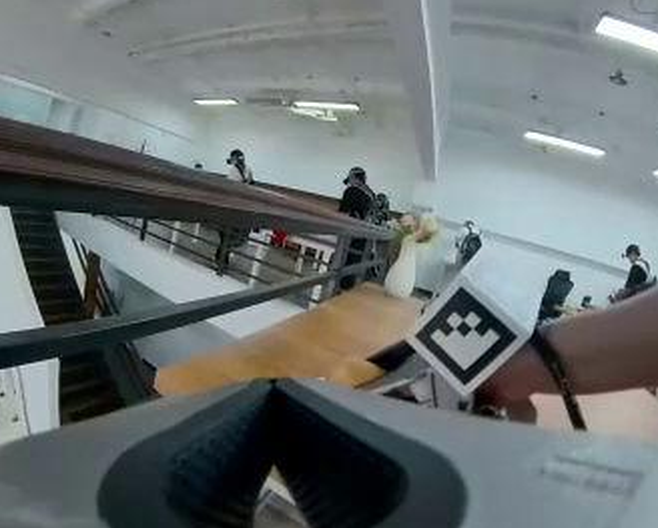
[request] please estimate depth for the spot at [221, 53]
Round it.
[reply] About 4.00 meters.
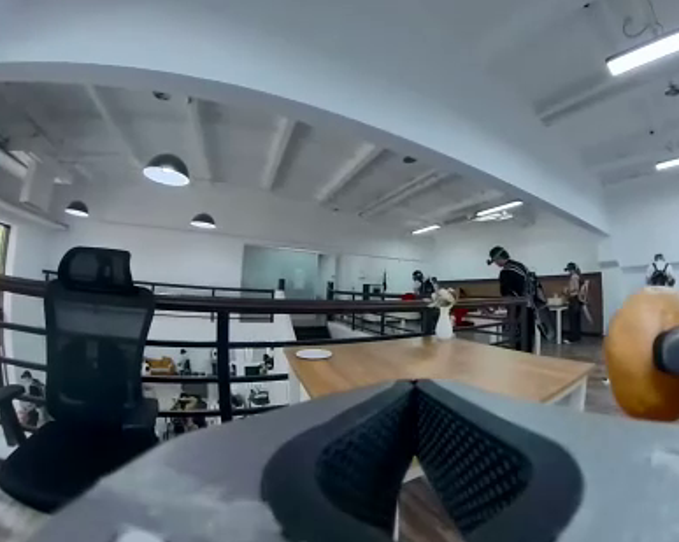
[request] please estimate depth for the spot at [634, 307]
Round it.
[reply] About 0.11 meters.
